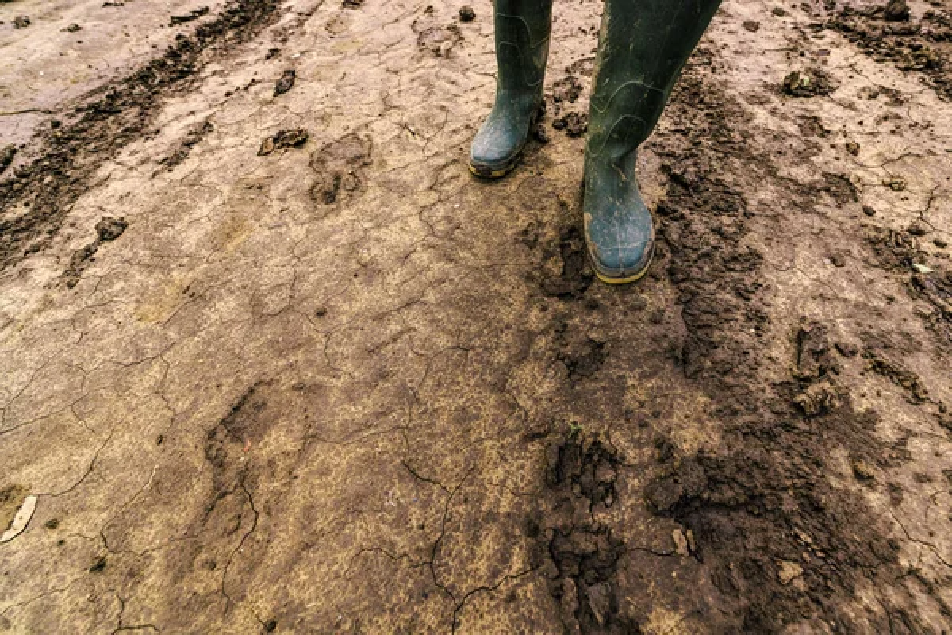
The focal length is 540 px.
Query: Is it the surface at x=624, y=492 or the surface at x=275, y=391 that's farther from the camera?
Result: the surface at x=275, y=391
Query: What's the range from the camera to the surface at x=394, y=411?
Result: around 78.8 cm
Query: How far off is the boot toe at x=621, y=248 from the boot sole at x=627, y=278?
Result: around 5.0 cm
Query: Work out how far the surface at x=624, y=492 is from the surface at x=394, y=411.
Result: around 33.7 cm
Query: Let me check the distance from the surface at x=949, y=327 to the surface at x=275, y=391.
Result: around 102.1 cm
